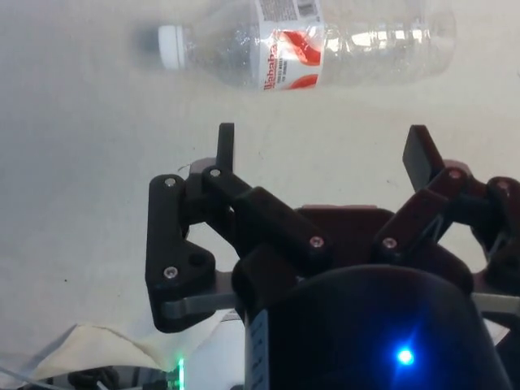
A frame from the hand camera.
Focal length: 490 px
Q1. In a mirrored copy of the camera image, which side of the label seen at x=291, y=24 would the white cap seen at x=171, y=34 appear on: left or right?
[1] right
[2] left
A1. [1] right

Q2. After swapping the white cap seen at x=171, y=34 with the label seen at x=291, y=24, is the label seen at x=291, y=24 on the left or right side of the white cap seen at x=171, y=34, as seen by the camera?
[1] left
[2] right
A2. [1] left

